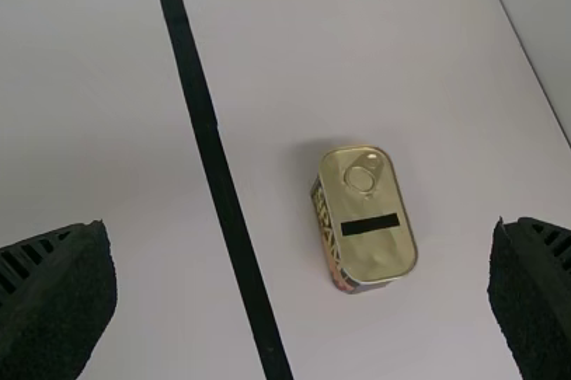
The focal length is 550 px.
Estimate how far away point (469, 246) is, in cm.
44.7
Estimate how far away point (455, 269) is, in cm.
43.7
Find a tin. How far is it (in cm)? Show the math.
Position in the image: (365, 216)
Opposite edges: (345, 147), (380, 287)
Apparent size = √((380 − 345)² + (287 − 147)²) = 144 px
Real size ≈ 10.4 cm
Depth = focal length × real size / apparent size = 550 × 10.4 / 144 = 39.7 cm
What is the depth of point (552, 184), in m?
0.48
